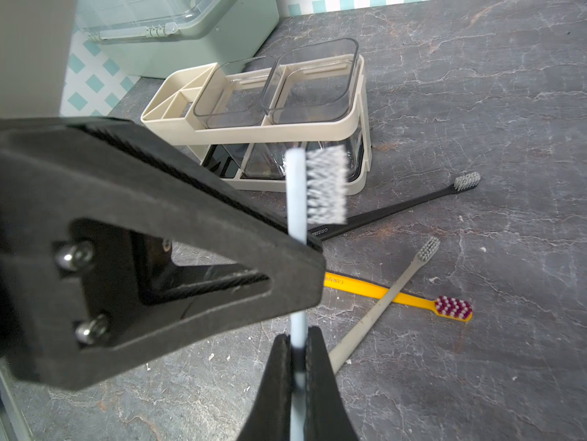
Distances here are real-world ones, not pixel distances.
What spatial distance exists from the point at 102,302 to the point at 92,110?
29.72 inches

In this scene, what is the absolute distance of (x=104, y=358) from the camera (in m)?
0.068

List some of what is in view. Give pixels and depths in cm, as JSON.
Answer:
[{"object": "toothbrush holder", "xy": [277, 133], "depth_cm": 21.8}]

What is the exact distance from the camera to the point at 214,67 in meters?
0.264

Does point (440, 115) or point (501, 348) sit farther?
point (440, 115)

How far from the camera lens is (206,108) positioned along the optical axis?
25.2 cm

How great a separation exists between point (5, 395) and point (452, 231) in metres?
0.530

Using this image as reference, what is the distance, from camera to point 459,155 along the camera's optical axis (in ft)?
0.831

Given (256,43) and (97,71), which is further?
(97,71)

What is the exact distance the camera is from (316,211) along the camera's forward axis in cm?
9.1

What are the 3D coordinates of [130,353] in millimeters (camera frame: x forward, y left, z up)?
(69, 45, -34)

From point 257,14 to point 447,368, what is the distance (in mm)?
544

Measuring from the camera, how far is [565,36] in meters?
0.277

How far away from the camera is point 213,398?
22.6 cm

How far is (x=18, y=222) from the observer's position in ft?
0.178

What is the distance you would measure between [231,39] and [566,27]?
449 mm

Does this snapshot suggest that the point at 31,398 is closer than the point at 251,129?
No

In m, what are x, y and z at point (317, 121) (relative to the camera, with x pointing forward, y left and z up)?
(0.206, -0.020, 0.078)
